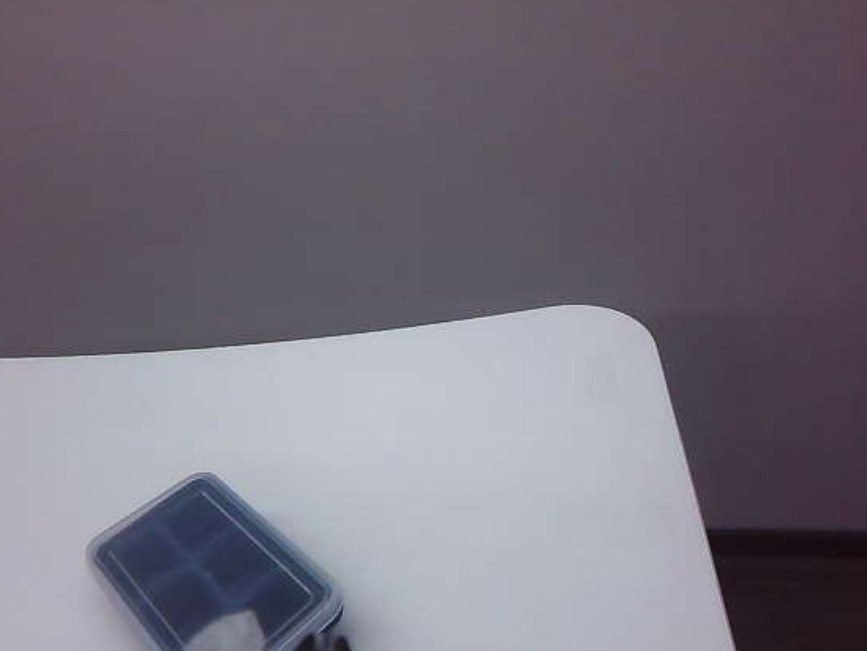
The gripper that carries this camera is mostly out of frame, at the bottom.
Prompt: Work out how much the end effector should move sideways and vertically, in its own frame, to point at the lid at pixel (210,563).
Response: The gripper should go 7.3 centimetres left and 15.5 centimetres down.

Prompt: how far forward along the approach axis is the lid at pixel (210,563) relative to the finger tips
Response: Roughly 16.0 centimetres.

